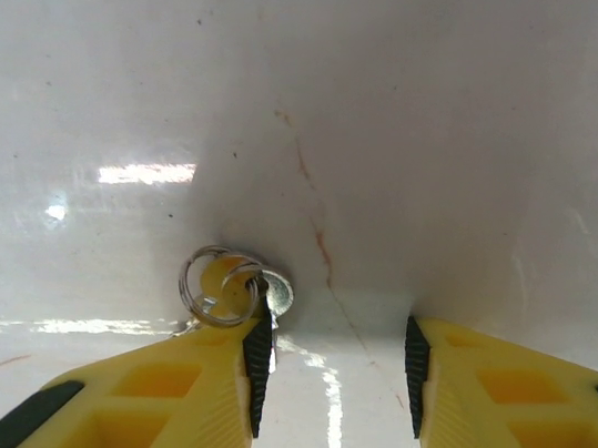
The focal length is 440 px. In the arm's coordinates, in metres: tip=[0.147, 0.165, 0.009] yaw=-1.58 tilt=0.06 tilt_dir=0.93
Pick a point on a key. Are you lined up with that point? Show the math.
Key: at (275, 293)
Spot straight below the gripper: (336, 337)
Offset right in the image ≈ -0.013 m
Offset up in the image ≈ 0.012 m
Image right, in the arm's axes = (cos(yaw), sin(yaw)) = (cos(-1.58), sin(-1.58)) = (-0.009, -1.000)
Image up, in the arm's axes = (-sin(yaw), cos(yaw)) = (1.000, -0.009)
Move = offset right × image right + offset up × image up = -0.013 × (-0.009, -1.000) + 0.012 × (1.000, -0.009) = (0.012, 0.013) m
Goal = tip + move = (0.147, 0.165) + (0.012, 0.013) = (0.159, 0.178) m
Length of the move = √(0.012² + 0.013²) = 0.018 m
Lined up (within 0.02 m)? 0.018 < 0.02, so yes
